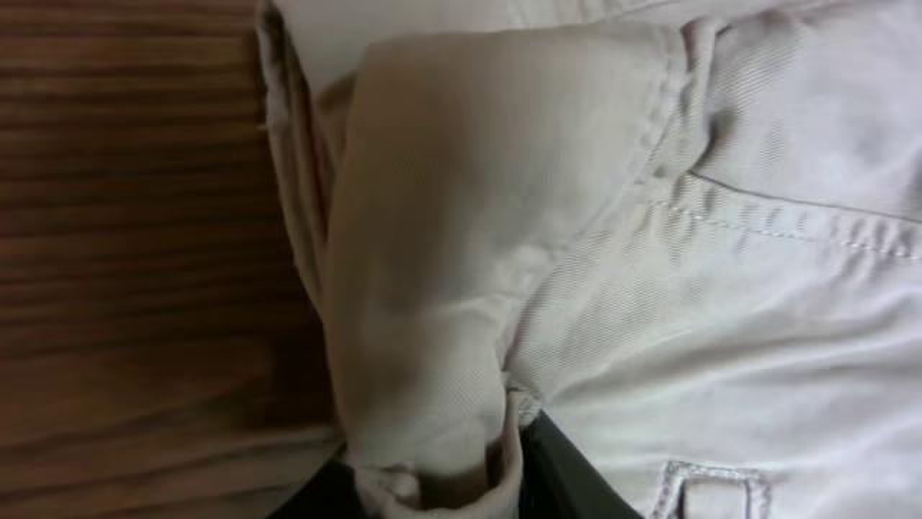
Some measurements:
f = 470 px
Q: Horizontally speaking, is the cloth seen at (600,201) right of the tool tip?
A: Yep
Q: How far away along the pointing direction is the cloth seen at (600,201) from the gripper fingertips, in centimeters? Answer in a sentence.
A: The forward distance from the fingertips along the tool axis to the cloth seen at (600,201) is 2.2 cm.
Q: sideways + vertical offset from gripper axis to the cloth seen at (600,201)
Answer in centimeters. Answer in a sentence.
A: The alignment correction needed for the cloth seen at (600,201) in the end effector's frame is 2.9 cm to the right and 4.1 cm up.
